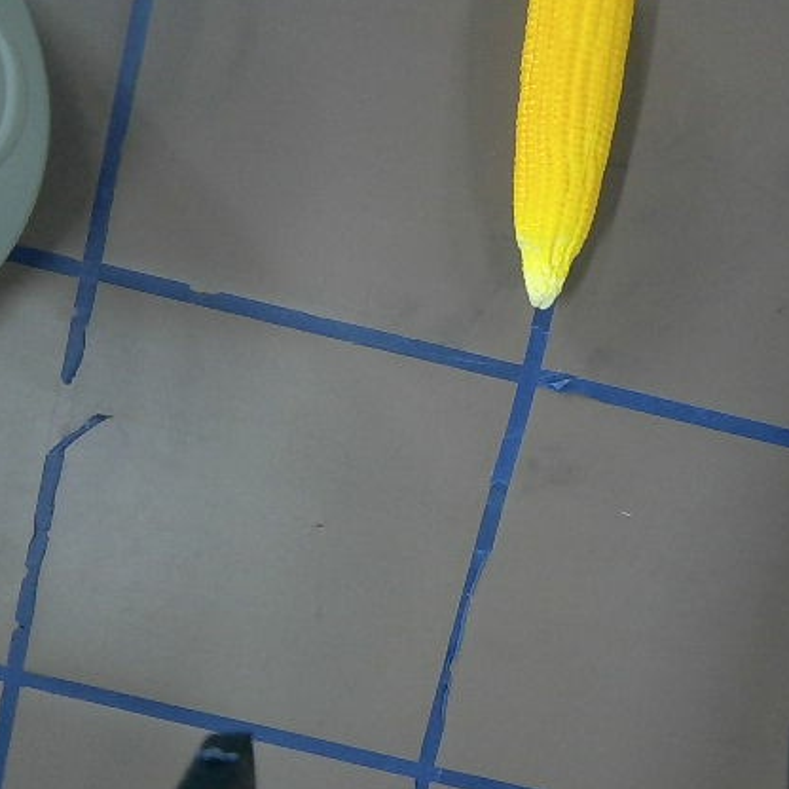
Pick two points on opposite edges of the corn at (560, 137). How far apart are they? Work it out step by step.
Real size ≈ 4.5 cm
Edge pixels: (517, 133), (610, 143)
Size in the image = sqrt((610 - 517)^2 + (143 - 133)^2) = 94 px
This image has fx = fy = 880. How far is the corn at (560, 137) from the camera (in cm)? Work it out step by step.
Depth = focal length * real size / size in the image = 880 * 4.5 / 94 = 42.1 cm
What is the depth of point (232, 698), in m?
0.51
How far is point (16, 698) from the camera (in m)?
0.51
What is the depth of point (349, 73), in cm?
45.8
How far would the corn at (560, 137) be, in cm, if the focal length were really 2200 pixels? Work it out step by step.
Depth = focal length * real size / size in the image = 2200 * 4.5 / 94 = 105.3 cm
